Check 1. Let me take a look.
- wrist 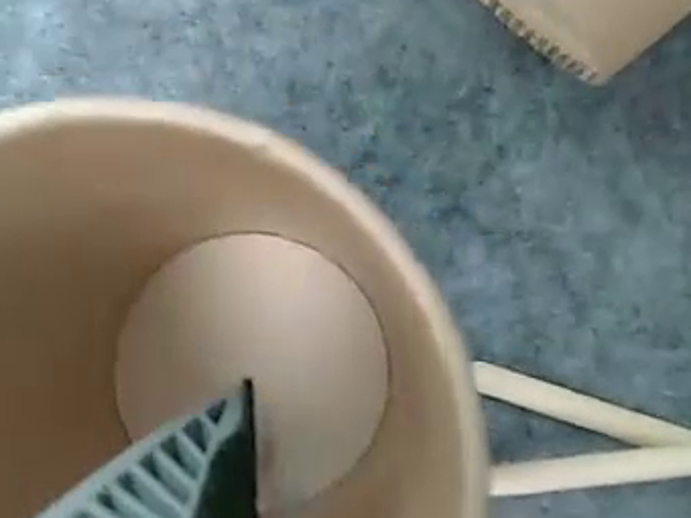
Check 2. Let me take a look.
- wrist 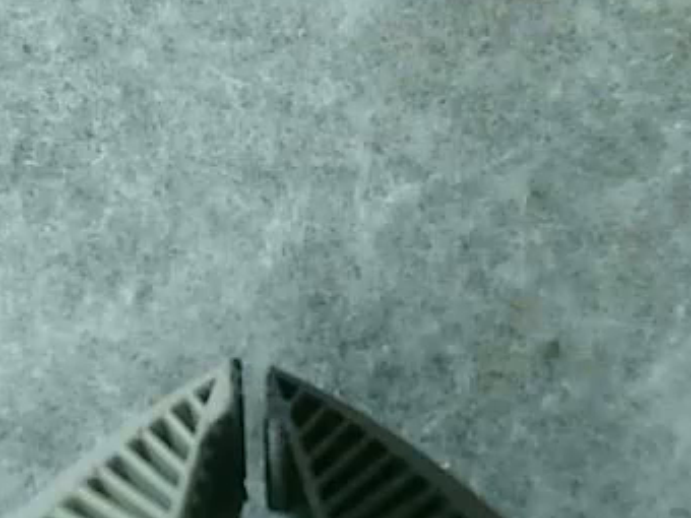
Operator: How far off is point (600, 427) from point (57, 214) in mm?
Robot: ~99 millimetres
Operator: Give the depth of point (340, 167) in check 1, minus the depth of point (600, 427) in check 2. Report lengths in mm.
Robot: 25 millimetres
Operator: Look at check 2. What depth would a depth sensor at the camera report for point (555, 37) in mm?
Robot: ~166 millimetres
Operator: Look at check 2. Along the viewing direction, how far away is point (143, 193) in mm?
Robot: ~162 millimetres
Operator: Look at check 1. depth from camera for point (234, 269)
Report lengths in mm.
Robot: ~166 millimetres
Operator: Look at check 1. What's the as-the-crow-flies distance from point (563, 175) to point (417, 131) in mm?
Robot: ~28 millimetres
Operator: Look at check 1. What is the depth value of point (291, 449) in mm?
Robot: ~168 millimetres
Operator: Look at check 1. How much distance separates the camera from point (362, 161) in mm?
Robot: ~173 millimetres
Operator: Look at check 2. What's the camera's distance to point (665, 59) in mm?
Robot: ~162 millimetres
